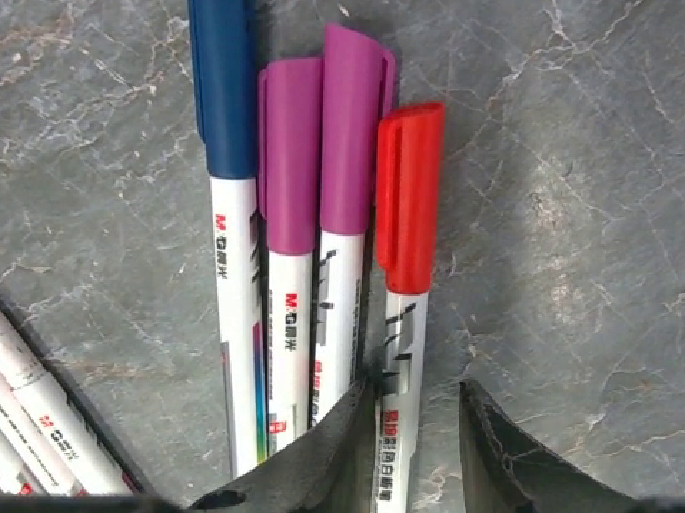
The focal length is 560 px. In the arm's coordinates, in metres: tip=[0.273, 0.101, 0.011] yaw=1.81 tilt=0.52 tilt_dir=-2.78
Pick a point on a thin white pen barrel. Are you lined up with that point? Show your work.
Thin white pen barrel: at (405, 312)
Spot straight below the gripper: (416, 398)
Error right in the image ≈ -0.002 m
Error up in the image ≈ 0.026 m
Image right, in the arm's axes = (cos(yaw), sin(yaw)) = (cos(1.81), sin(1.81)) = (-0.237, 0.972)
Image up, in the arm's axes = (-sin(yaw), cos(yaw)) = (-0.972, -0.237)
Move = error right × image right + error up × image up = -0.002 × (-0.237, 0.972) + 0.026 × (-0.972, -0.237) = (-0.025, -0.008) m
Target = tip + move = (0.273, 0.101) + (-0.025, -0.008) = (0.248, 0.093) m
Length of the move = √((-0.025)² + (-0.008)²) = 0.026 m
Lined up (within 0.02 m)? 0.026 ≥ 0.02, so no
